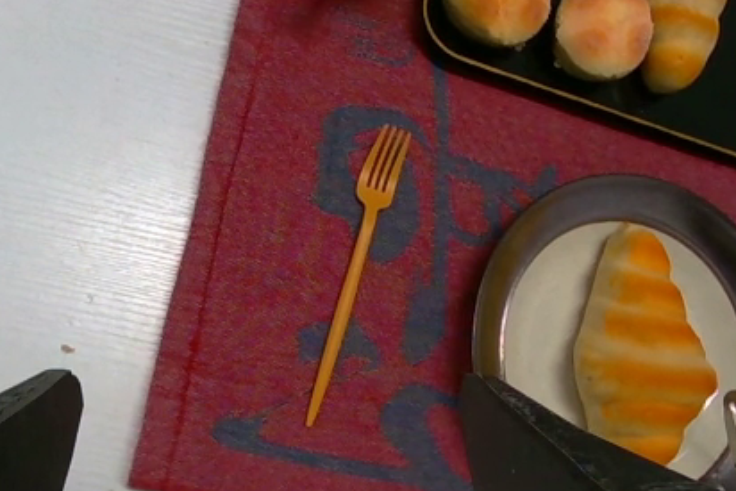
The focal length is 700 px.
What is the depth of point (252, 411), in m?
0.385
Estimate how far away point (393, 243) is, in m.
0.413
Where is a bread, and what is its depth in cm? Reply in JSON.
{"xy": [642, 350], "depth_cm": 38.9}
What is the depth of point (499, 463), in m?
0.126
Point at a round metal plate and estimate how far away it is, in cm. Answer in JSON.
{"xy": [520, 240], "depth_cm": 41.3}
